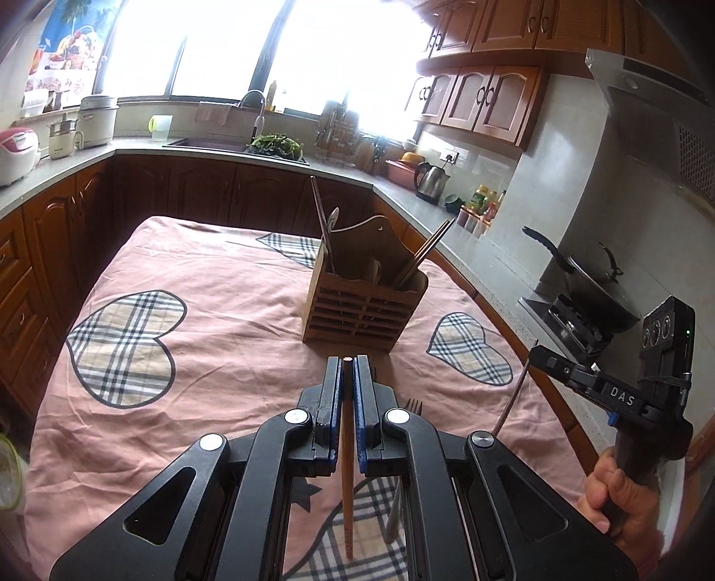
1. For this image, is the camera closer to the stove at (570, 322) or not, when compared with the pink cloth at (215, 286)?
No.
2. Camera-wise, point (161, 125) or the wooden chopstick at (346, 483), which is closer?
Closer: the wooden chopstick at (346, 483)
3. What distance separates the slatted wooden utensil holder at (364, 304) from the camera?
The slatted wooden utensil holder at (364, 304) sits about 14.3 in away.
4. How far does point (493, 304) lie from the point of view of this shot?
24.9 in, roughly.
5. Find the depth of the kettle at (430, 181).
Maybe 57.8 in.
